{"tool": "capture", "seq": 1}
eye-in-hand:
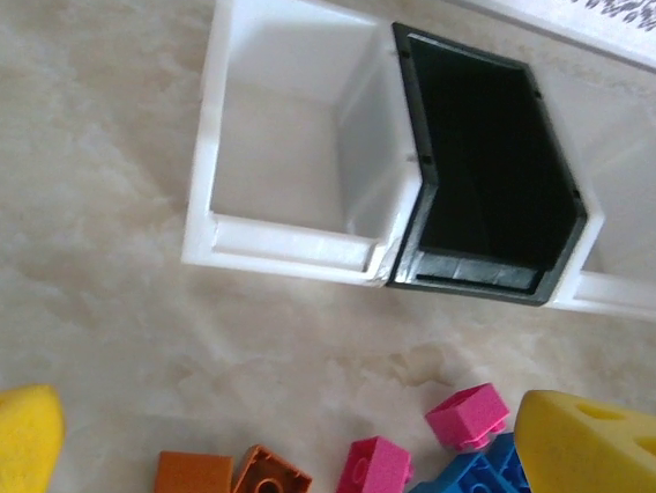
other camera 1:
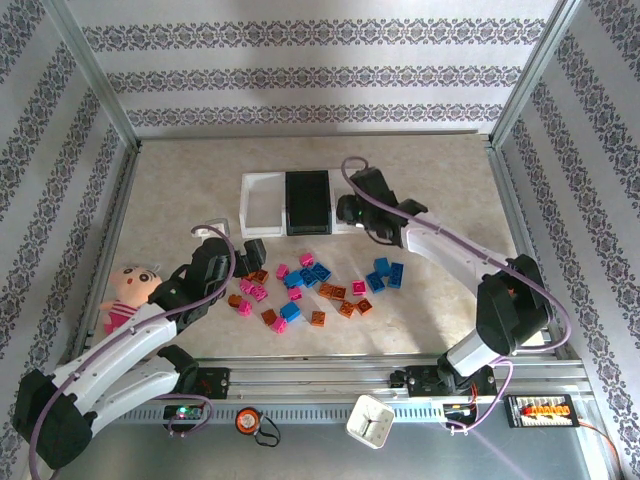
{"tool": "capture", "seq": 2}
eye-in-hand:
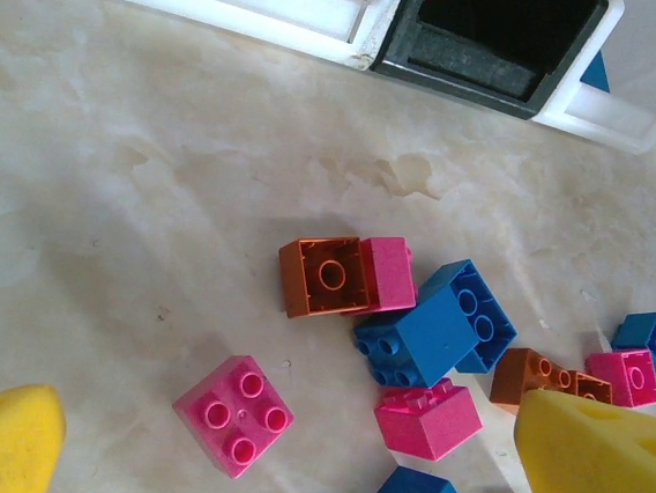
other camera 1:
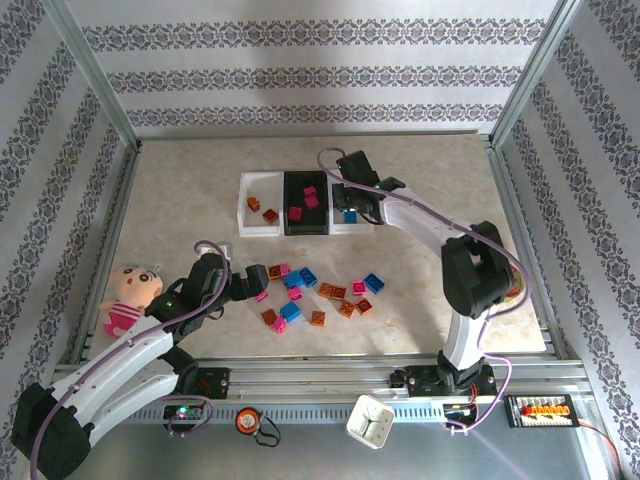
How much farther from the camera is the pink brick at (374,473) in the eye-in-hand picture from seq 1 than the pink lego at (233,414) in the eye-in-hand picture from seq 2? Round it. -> 5 cm.
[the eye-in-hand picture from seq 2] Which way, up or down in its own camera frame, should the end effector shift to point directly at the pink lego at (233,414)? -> Down.
